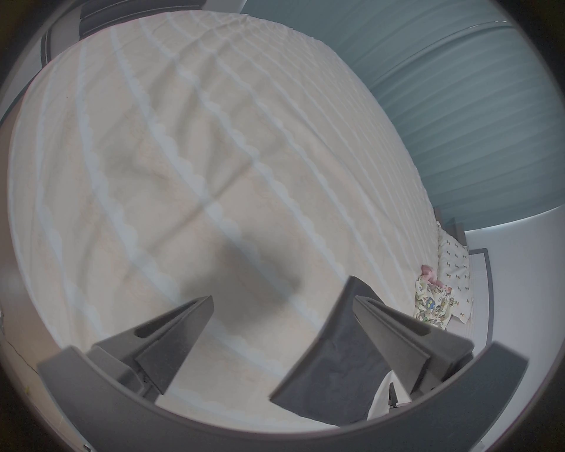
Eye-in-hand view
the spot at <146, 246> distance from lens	4 inches
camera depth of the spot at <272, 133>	8 inches
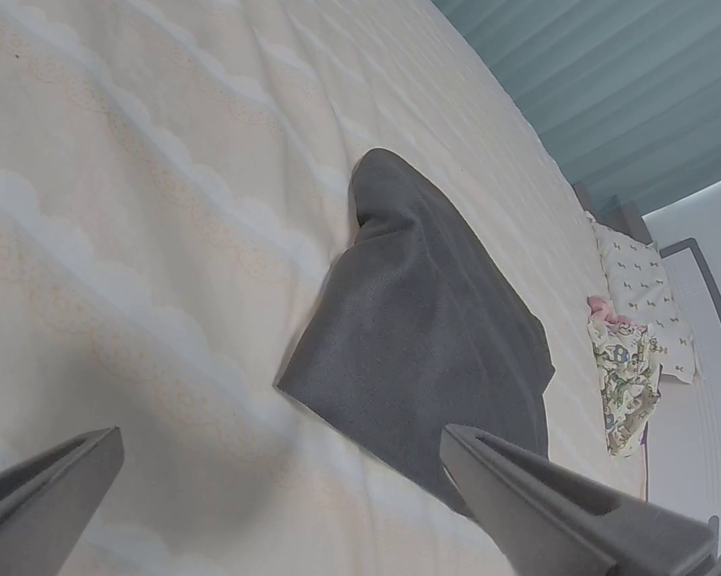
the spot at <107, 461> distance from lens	3 inches
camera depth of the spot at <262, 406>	6 inches
